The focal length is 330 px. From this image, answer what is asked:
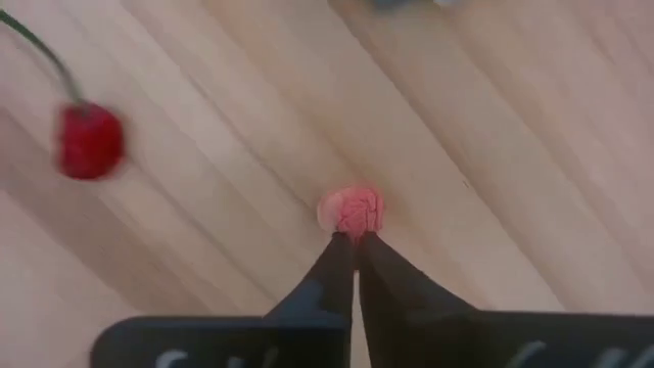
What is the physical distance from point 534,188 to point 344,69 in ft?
0.281

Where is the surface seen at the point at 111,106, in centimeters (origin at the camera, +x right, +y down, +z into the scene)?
(-8.1, -3.0, 12.6)

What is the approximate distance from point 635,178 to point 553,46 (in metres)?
0.060

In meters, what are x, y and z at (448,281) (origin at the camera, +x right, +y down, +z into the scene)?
(0.051, 0.039, 0.136)

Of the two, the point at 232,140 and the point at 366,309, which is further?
the point at 232,140

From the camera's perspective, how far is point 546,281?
0.440ft

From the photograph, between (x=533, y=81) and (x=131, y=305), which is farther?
(x=131, y=305)

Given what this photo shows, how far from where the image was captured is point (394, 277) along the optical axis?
0.073 meters

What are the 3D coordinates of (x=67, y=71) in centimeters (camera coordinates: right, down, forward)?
(-9.7, -4.3, 12.4)

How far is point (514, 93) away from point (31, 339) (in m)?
0.228

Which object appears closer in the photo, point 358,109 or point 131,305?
point 358,109

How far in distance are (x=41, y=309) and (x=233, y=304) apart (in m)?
0.087

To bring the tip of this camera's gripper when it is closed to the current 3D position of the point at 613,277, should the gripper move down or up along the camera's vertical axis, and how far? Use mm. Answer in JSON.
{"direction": "down", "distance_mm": 19}

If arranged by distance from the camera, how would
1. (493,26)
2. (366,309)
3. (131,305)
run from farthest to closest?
(131,305), (493,26), (366,309)

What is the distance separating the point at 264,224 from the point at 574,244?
124mm

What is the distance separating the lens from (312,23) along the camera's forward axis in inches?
4.62

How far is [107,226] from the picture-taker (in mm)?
136

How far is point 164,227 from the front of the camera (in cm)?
13.5

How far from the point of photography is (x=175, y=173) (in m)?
0.131

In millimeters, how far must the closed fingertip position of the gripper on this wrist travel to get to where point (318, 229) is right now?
27

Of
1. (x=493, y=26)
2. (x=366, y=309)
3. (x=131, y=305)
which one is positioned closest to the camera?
(x=366, y=309)

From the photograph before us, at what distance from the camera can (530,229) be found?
0.130 meters

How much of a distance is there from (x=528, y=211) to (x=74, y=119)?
173mm

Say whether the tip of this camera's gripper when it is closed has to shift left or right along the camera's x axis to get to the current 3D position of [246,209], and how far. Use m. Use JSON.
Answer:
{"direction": "left", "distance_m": 0.041}

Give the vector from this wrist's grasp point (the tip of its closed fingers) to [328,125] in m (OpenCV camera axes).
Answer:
(-0.009, -0.041, 0.015)

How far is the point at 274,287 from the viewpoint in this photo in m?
0.139

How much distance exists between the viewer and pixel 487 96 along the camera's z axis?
0.120 meters
